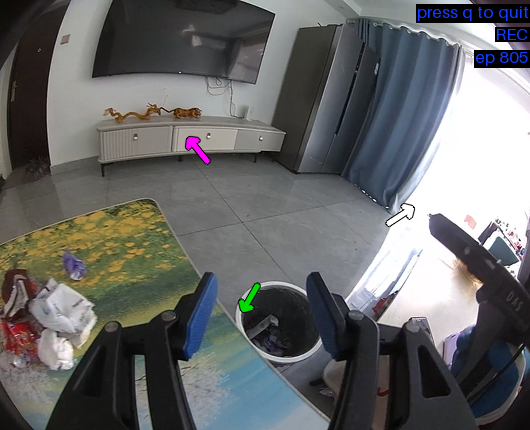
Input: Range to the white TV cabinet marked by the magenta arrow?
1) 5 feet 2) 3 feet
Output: 1)
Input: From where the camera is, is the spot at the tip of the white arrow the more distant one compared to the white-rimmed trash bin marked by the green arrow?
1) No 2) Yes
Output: 2)
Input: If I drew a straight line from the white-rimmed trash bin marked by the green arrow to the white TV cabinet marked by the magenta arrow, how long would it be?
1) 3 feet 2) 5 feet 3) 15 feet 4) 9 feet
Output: 2)
